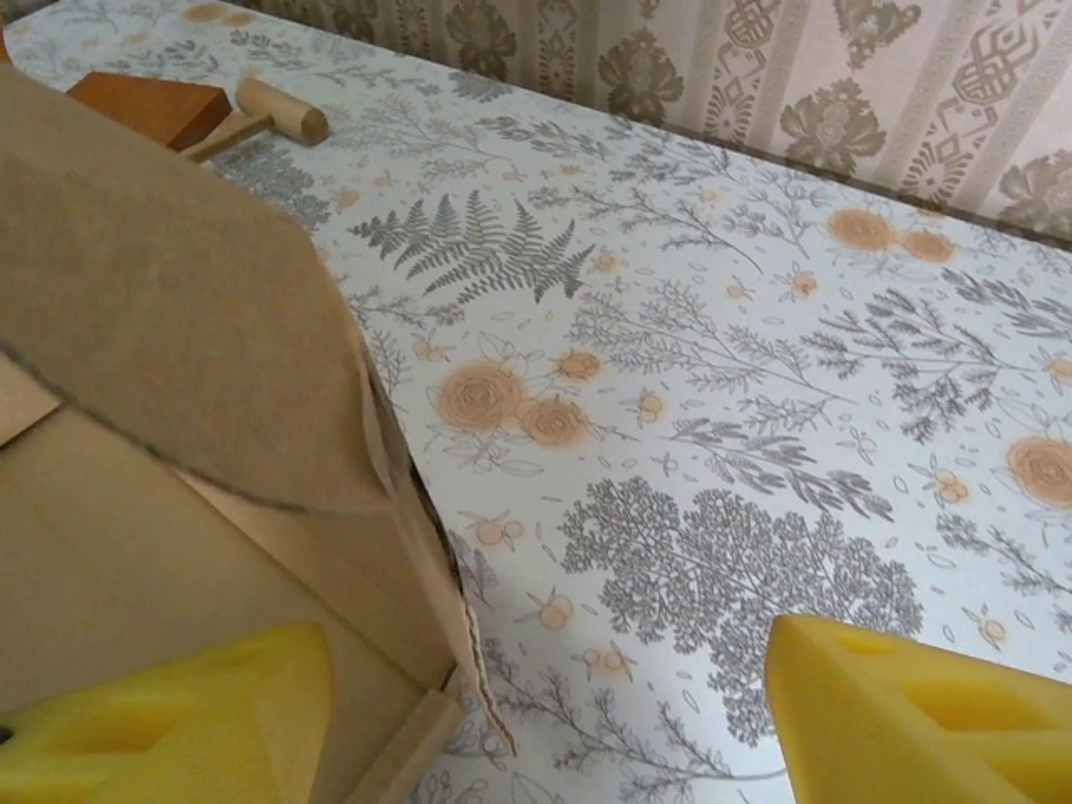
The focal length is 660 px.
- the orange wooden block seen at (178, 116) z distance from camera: 0.474 m
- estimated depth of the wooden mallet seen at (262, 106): 0.474 m
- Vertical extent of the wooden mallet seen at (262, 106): 0.027 m
